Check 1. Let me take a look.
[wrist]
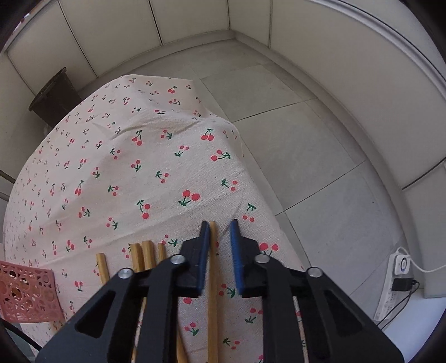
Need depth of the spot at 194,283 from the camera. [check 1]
approx. 2.6 in
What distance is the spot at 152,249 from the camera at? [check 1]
approx. 4.7 in
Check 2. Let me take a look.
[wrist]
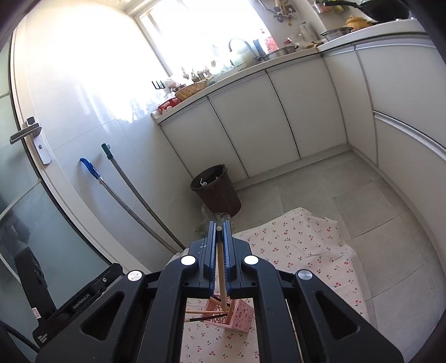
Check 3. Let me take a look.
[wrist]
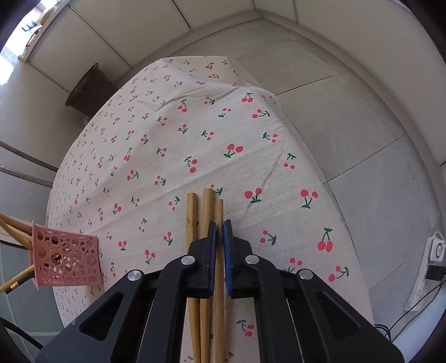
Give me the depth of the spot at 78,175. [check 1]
approx. 5.8 in
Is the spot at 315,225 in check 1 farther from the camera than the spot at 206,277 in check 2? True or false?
true
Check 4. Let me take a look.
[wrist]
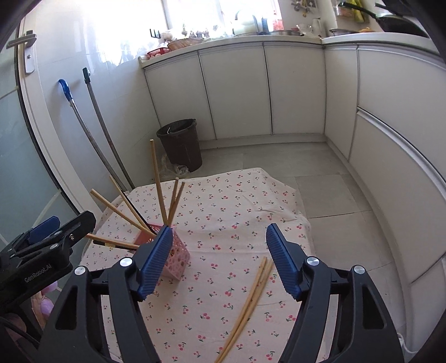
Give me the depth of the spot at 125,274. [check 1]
approx. 2.5 in
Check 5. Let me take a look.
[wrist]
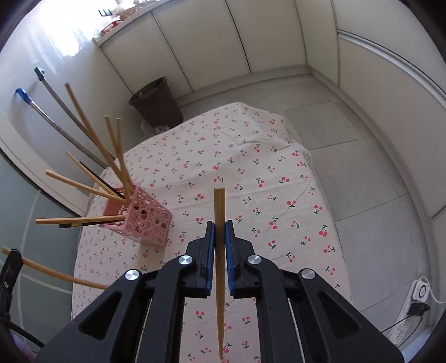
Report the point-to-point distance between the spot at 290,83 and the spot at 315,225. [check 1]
approx. 21.8 in
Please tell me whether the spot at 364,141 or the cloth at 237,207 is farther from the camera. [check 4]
the spot at 364,141
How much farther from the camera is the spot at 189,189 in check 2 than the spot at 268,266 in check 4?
36.5 in
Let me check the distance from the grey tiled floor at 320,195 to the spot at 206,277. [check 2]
approx. 38.9 in
